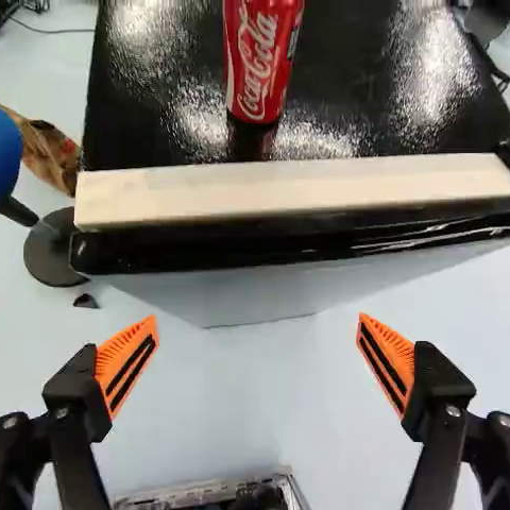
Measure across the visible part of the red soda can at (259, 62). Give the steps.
Real size ≈ 5.3 cm
Opposite edges: (225, 62), (291, 62)
Apparent size = 291 - 225 = 66 px
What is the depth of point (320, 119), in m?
0.258
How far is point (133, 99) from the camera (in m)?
0.249
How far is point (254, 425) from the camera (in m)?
0.859
